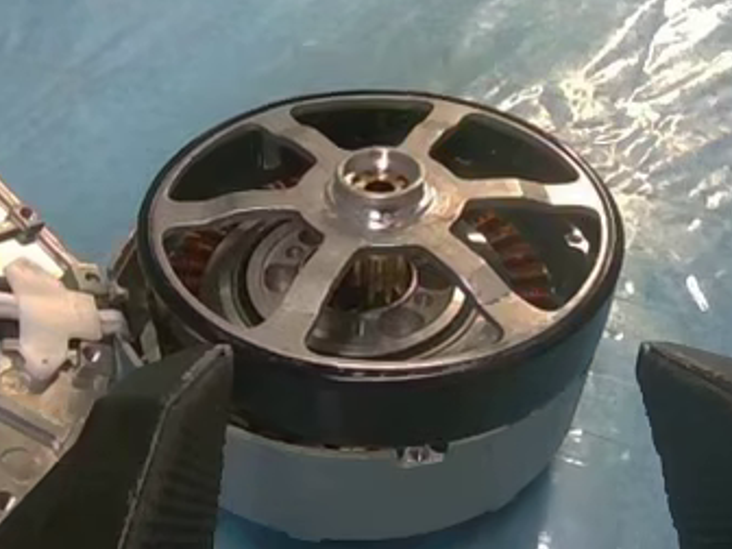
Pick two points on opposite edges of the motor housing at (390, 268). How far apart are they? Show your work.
Actual size ≈ 8.8 cm
Opposite edges: (332, 94), (474, 517)
Size in the image = √((474 - 332)² + (517 - 94)²) = 446 px
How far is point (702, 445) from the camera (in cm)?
8.7
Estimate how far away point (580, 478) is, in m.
0.176
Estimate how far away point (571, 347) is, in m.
0.140
